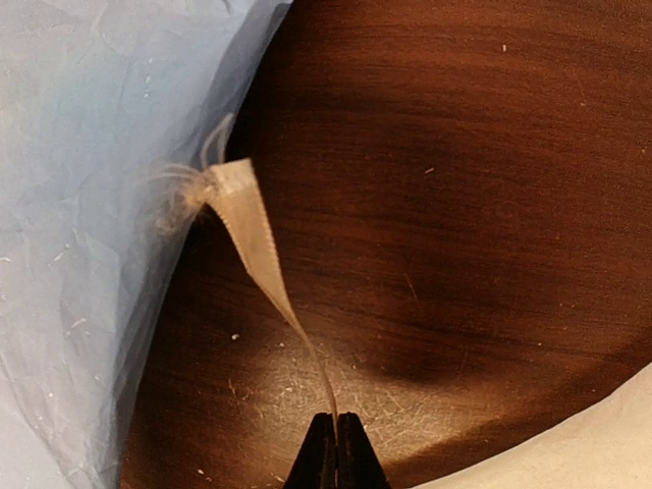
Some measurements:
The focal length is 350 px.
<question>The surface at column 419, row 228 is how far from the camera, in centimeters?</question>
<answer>12.0 centimeters.</answer>
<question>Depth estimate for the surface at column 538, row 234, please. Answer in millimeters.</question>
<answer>109 millimeters.</answer>
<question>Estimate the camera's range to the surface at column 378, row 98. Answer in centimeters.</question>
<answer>12.2 centimeters.</answer>
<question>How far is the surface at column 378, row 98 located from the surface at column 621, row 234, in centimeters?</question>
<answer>10.9 centimeters.</answer>
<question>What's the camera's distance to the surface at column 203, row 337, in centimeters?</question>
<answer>14.5 centimeters.</answer>
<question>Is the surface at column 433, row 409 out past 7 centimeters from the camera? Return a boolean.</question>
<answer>True</answer>
